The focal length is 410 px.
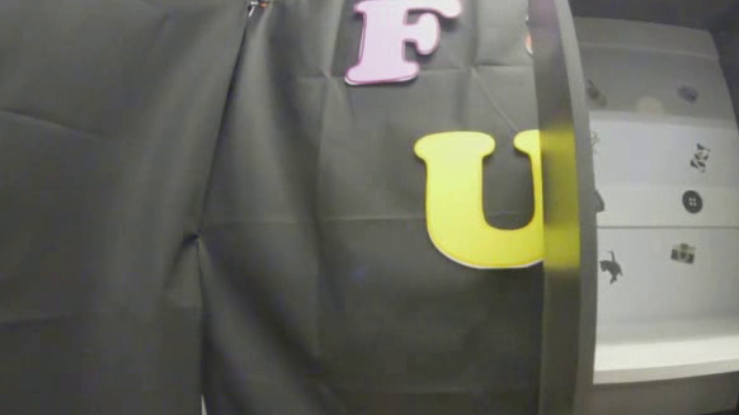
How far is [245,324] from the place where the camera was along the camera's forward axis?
91.4 cm

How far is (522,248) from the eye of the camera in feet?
2.48

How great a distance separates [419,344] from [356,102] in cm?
66.0

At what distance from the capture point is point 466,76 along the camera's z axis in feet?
3.02

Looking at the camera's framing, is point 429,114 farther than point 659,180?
Yes

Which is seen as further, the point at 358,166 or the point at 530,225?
the point at 358,166

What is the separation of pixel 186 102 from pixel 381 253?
26.28 inches

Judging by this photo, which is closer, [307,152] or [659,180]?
[659,180]

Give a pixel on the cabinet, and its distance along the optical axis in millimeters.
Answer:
(574, 166), 329 millimeters

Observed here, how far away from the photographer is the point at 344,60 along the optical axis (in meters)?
1.02

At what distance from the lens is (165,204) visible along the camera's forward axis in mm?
864

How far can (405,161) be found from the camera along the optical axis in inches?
35.46

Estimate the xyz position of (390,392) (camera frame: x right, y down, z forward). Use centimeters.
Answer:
(3.2, 45.5, 79.7)

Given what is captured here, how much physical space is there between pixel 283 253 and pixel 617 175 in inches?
28.50

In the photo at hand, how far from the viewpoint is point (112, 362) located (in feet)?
2.08

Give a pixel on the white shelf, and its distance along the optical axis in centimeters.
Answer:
(715, 348), 29.9 centimeters

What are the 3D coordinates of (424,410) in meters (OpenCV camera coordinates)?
(0.103, 0.493, 0.764)

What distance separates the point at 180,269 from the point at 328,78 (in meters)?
0.65

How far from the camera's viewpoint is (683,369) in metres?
0.27
